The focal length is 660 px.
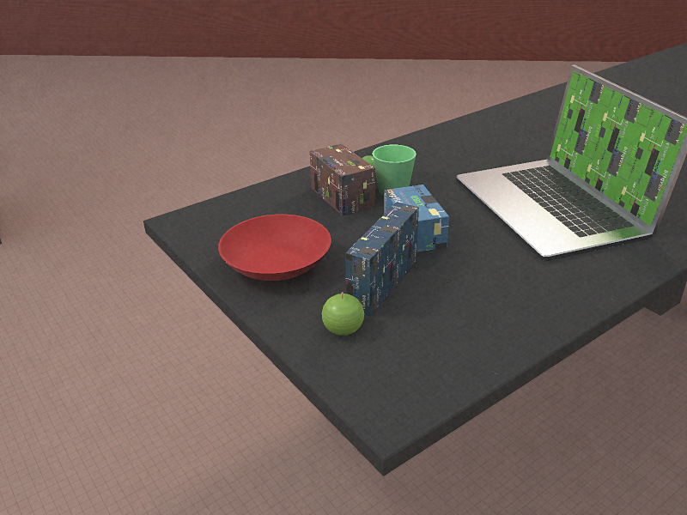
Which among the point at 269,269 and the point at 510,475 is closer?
the point at 269,269

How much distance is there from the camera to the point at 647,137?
1.126 metres

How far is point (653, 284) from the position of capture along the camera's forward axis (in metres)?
1.030

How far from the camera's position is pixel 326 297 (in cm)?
102.0

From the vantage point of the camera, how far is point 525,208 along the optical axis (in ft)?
3.998

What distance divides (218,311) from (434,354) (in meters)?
1.342

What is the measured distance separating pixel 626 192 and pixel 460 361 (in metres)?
0.524

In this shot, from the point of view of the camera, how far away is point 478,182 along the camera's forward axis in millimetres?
1310

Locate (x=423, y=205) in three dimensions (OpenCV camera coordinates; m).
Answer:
(0.138, -0.089, 1.132)

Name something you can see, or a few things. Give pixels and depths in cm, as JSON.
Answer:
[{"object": "box", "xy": [343, 178], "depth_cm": 119.2}, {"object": "laptop", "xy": [590, 172], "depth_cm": 127.0}, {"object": "bowl", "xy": [275, 246], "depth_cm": 113.8}]

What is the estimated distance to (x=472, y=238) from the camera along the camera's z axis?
1157 millimetres

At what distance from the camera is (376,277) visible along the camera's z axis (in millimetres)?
961

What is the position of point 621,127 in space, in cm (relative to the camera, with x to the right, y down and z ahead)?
(49.8, -23.3, 118.3)

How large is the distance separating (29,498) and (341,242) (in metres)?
1.021

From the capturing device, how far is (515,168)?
1359 millimetres

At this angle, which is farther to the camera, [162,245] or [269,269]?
[162,245]

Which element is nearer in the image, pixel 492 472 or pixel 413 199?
pixel 413 199

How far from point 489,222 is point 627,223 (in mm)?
238
